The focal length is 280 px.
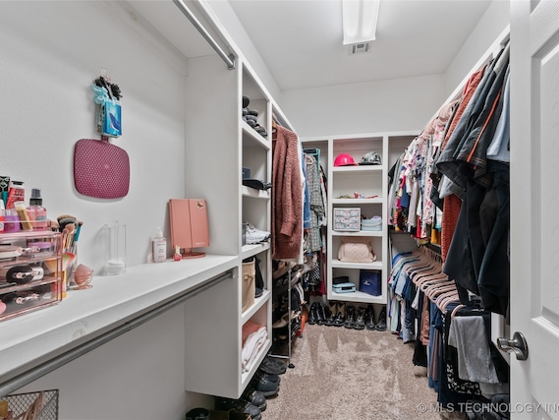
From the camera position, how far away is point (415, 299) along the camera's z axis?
2.16 meters

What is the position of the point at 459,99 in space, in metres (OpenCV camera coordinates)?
(0.88, -0.54, 1.33)

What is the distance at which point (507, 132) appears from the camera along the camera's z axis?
2.82ft

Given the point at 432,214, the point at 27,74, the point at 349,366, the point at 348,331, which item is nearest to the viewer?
the point at 27,74

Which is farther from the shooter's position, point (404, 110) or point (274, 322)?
point (404, 110)

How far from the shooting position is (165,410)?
1.27 m

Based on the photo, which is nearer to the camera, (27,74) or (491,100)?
(27,74)

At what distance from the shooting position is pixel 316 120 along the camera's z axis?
3217 millimetres

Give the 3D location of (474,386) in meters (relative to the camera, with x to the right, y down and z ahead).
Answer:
(1.06, 0.96, 1.49)

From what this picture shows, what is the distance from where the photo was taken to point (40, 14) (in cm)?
80

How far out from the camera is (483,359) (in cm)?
131

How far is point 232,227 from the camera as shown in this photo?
135cm

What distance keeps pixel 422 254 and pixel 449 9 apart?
2.04 meters

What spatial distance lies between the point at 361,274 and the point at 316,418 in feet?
5.67

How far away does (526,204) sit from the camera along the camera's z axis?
27.9 inches

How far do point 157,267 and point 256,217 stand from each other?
0.83 m

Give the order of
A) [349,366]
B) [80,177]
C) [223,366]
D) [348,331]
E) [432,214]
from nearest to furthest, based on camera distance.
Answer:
1. [80,177]
2. [223,366]
3. [432,214]
4. [349,366]
5. [348,331]

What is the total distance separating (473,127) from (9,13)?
1.42m

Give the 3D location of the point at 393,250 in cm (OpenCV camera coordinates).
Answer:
(126, 45, 303)

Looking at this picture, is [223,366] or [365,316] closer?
[223,366]

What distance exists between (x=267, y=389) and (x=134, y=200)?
1443mm

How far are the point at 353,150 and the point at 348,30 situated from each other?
1.32m

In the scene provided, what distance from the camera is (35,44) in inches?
31.0
